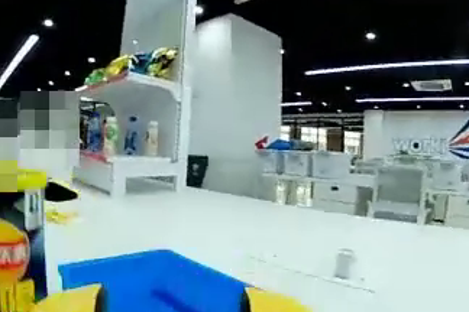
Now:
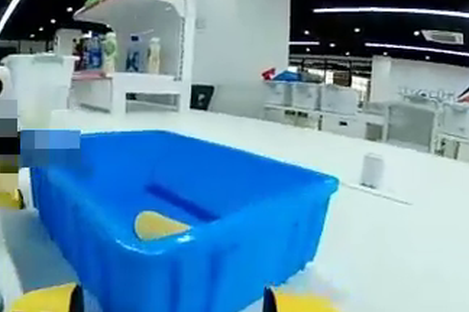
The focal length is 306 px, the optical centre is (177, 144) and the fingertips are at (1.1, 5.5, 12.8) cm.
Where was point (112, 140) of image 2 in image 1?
[124, 262]
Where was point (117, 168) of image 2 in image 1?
[130, 281]
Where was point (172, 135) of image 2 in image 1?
[174, 255]
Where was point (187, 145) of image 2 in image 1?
[187, 265]
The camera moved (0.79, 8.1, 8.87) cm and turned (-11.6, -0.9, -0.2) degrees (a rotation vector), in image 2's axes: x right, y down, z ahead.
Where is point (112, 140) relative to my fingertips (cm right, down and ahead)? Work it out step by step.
Match in image 1: (124, 262)
Lens distortion: too large to triangulate
Estimated depth: about 32.2 cm
Right of the camera: about -7.0 cm
Down from the camera: about -0.4 cm
From the fingertips = (right, down, depth) - fingertips = (-7.0, -0.4, 32.2) - (1.1, 5.5, 12.8) = (-8.1, -5.9, 19.4) cm
Is that point where the fingertips would close? no
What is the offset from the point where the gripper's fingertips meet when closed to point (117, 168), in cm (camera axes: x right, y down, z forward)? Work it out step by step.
Match in image 1: (130, 281)
Lens distortion: too large to triangulate
Estimated depth: about 33.1 cm
Right of the camera = (x - centre x) * depth / focal length = (117 - 177) * 33.1 / 306 = -6.5 cm
Down from the camera = (y - centre y) * depth / focal length = (168 - 144) * 33.1 / 306 = 2.6 cm
From the fingertips = (right, down, depth) - fingertips = (-6.5, 2.6, 33.1) - (1.1, 5.5, 12.8) = (-7.6, -2.9, 20.3) cm
Is that point where the fingertips would close? no
